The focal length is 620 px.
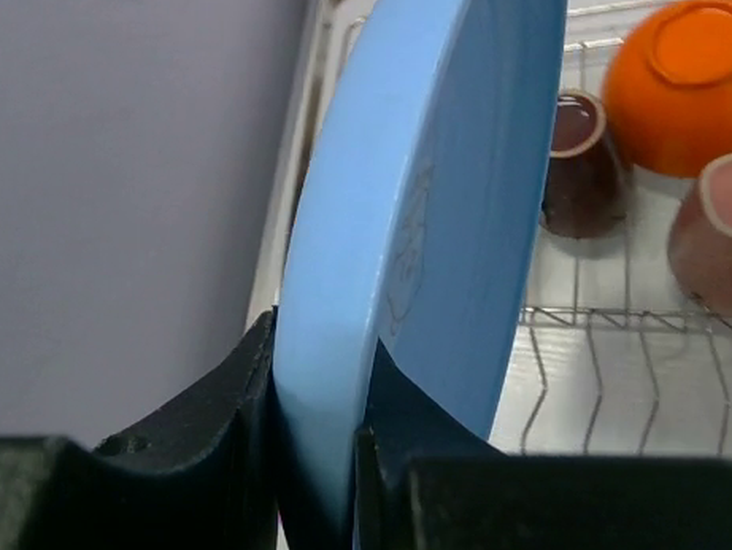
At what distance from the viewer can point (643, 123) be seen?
366 millimetres

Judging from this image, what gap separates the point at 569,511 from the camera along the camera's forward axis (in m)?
0.033

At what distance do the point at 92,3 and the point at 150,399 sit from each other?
27.7 cm

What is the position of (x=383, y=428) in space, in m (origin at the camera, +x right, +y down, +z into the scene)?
(0.002, 0.021, 0.084)

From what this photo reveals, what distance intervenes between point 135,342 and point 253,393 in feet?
1.233

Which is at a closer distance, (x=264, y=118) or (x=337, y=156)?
(x=337, y=156)

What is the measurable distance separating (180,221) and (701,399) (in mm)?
374

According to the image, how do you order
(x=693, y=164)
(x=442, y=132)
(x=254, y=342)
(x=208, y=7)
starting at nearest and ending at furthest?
(x=254, y=342) < (x=442, y=132) < (x=693, y=164) < (x=208, y=7)

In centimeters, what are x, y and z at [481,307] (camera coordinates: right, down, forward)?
(4.4, 1.2, 24.2)

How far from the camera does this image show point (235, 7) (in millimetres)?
524

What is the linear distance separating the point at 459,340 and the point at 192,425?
162 mm

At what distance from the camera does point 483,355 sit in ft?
0.805

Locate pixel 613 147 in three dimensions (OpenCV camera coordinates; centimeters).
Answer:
(13.7, -7.1, 34.4)

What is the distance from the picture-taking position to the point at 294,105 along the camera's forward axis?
0.584 meters

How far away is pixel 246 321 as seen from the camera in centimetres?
54.0

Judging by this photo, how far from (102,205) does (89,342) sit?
0.091 m

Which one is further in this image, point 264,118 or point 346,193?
point 264,118

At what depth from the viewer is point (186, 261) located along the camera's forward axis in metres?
0.484

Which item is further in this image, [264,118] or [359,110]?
[264,118]

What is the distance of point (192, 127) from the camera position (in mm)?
483

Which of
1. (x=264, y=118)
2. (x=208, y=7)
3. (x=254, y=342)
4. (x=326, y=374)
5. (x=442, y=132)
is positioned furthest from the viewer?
(x=264, y=118)

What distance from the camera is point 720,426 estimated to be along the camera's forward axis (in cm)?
36.4

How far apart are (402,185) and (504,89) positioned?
0.140 m
